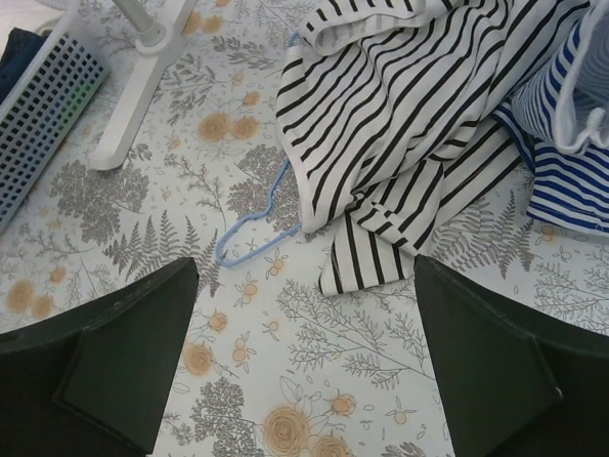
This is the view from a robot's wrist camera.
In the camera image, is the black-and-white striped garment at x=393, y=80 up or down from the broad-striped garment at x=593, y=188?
up
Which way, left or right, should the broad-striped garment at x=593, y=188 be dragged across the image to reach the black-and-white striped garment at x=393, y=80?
left
